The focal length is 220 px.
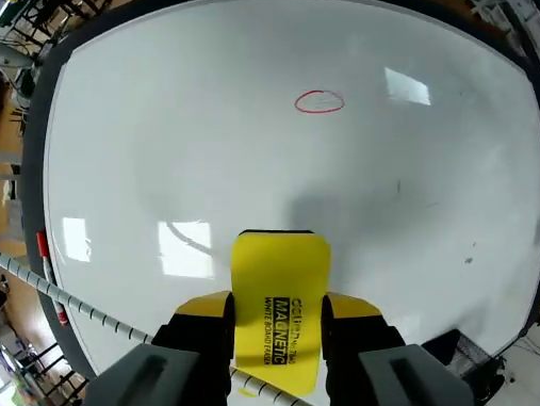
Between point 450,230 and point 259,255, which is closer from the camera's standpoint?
point 259,255

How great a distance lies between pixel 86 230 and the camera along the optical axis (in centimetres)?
20.0

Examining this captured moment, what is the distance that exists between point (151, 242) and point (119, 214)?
48 mm

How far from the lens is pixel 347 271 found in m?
0.189

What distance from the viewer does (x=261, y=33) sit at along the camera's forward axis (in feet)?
0.591

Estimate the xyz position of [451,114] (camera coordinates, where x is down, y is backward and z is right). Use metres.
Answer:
(-0.098, -0.175, 0.201)

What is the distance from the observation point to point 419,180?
182 millimetres

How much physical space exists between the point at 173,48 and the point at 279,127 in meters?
0.154

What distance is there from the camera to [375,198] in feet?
0.606

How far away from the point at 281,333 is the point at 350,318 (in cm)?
3.7

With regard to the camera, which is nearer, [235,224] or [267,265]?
[267,265]

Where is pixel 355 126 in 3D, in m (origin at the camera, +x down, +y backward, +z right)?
(-0.068, -0.182, 0.076)

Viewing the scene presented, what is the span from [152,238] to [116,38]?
0.890 ft

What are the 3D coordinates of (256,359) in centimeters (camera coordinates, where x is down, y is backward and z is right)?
(8.2, -9.6, -0.8)

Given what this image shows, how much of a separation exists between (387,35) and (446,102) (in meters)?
0.101

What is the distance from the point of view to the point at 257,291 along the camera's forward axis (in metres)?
0.096

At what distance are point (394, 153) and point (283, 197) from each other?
0.111 metres

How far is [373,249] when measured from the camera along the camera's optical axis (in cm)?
18.7

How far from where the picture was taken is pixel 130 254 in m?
0.198

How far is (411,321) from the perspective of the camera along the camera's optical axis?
18.9cm
